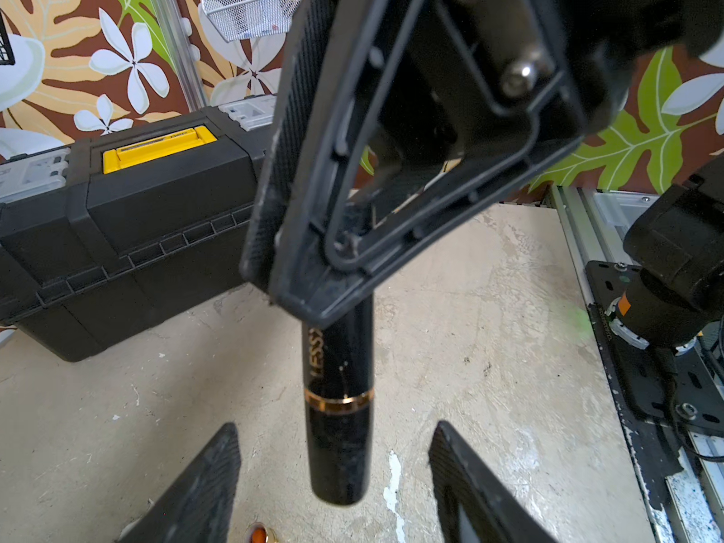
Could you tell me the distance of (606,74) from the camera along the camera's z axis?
70 mm

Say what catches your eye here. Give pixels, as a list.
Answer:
- black lipstick [338, 358]
- gold band [338, 401]

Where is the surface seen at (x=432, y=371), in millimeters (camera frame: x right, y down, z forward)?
(73, 100, 334)

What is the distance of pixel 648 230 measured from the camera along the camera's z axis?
0.289 metres

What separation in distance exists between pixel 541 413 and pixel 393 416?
0.139 m

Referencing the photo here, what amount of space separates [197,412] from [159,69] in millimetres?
624

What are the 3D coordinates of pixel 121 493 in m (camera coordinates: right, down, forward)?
(-0.213, 0.184, 0.255)

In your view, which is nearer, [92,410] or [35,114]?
[92,410]

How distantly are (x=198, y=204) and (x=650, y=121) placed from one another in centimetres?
65.0

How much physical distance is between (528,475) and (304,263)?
0.301 meters

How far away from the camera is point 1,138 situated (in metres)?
0.369

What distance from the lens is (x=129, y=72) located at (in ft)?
1.695

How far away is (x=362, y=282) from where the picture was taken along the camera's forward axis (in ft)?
0.222

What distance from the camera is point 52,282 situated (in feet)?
0.920

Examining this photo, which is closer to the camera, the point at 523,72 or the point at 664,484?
the point at 523,72

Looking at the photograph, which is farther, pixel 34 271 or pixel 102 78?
pixel 102 78

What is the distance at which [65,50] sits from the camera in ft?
1.381

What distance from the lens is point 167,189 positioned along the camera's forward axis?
30.6cm
